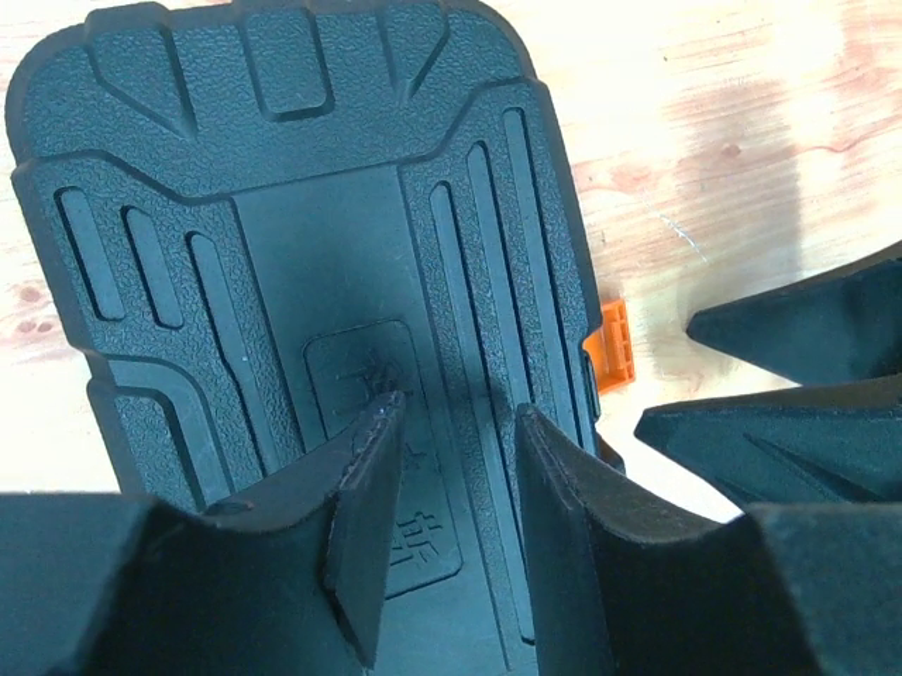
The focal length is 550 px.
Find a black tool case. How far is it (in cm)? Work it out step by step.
Location: (302, 210)
Opposite edges: (78, 348), (589, 330)
Span in the image = √((589 − 78)² + (348 − 330)²) = 511 px
Actual span ≈ 13.3 cm
Distance = focal length × actual span / span in the image = 550 × 13.3 / 511 = 14.3 cm
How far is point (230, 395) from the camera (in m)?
0.14
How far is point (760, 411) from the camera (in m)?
0.16
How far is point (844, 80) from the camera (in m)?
0.25
